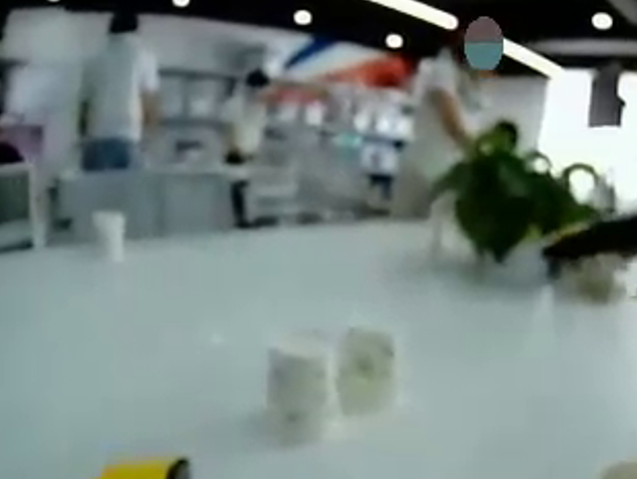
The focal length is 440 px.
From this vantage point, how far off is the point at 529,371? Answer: 46.8 centimetres, roughly.
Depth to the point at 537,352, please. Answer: It's about 52.0 centimetres away.
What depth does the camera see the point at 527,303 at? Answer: I'd estimate 71.7 centimetres.
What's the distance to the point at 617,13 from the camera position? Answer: Depth: 323.2 centimetres.
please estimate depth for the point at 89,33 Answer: 399.1 centimetres or so.
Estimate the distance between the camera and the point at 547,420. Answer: It's roughly 36.6 centimetres from the lens.
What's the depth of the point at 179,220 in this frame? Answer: Its depth is about 112.0 centimetres.
